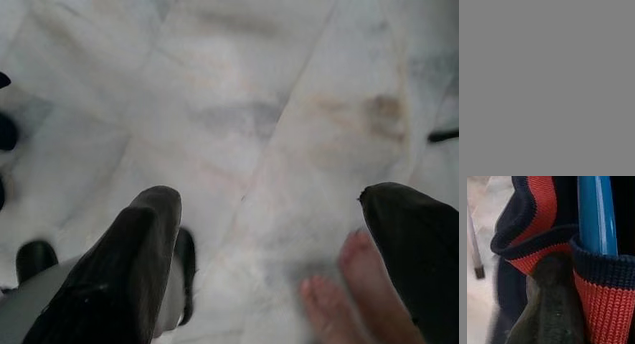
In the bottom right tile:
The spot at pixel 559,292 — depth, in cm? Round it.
7

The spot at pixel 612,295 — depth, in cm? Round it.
6

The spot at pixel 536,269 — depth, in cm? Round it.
9

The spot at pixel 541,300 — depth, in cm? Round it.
7

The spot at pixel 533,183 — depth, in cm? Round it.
10

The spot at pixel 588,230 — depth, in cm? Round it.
7

